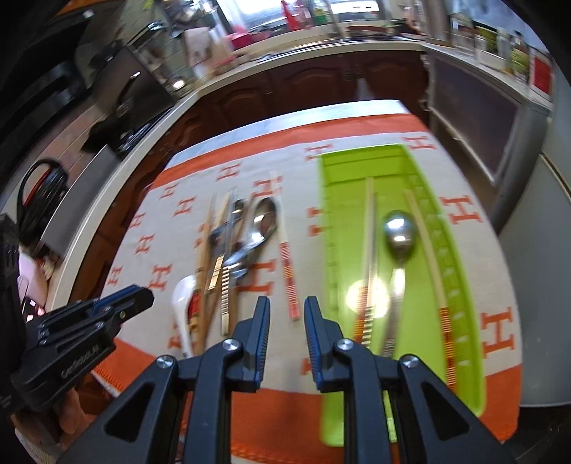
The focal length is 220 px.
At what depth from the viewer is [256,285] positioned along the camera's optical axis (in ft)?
0.791

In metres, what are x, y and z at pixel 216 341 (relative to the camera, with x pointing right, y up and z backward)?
(-0.078, -0.107, -0.216)

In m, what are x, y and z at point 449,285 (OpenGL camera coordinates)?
(0.144, -0.036, -0.151)

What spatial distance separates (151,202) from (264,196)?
1.094ft

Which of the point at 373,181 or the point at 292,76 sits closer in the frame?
the point at 373,181

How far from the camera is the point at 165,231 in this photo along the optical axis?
0.362m

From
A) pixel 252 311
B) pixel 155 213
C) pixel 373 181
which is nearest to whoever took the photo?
pixel 252 311

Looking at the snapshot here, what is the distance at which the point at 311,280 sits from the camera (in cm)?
22.4

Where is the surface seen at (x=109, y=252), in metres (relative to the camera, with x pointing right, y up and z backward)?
(-0.478, -0.020, -0.446)

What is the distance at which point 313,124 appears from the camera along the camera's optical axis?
403 millimetres

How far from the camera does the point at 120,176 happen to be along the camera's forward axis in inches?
18.25

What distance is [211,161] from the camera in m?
0.452

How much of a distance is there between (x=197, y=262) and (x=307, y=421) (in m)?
0.243

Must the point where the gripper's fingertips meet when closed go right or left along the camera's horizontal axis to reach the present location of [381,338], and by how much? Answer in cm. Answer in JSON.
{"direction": "right", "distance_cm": 8.2}

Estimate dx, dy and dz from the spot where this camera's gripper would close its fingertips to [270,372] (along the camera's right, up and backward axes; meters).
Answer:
(-0.017, -0.084, -0.053)

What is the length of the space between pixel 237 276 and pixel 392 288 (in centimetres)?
17.0

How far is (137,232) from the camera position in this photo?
40.8 centimetres

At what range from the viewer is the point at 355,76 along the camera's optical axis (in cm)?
72.1

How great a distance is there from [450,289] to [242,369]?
178 millimetres

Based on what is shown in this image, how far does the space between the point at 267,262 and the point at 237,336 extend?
16.6 cm

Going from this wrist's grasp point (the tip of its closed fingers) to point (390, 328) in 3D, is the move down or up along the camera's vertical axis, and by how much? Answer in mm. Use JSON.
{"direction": "down", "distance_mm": 36}

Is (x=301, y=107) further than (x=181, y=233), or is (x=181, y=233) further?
(x=301, y=107)

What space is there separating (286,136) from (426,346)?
41.9cm

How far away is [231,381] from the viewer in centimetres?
6.5

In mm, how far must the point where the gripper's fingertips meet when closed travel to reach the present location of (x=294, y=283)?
98

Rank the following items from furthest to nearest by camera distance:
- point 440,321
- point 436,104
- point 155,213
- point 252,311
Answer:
point 436,104 > point 155,213 > point 252,311 > point 440,321

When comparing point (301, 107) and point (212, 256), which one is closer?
point (212, 256)
